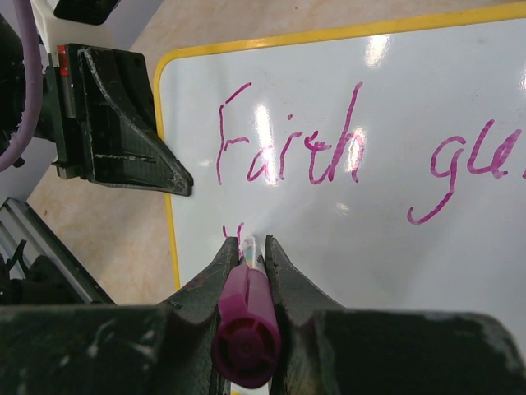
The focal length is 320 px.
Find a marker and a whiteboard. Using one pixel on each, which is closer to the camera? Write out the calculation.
Marker: at (247, 341), depth ≈ 7.0 cm
Whiteboard: at (391, 197), depth ≈ 16.7 cm
Compare the depths: 7.0 < 16.7
Answer: marker
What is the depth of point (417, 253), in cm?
16.6
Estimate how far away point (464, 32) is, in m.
0.135
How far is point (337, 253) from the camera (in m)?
0.190
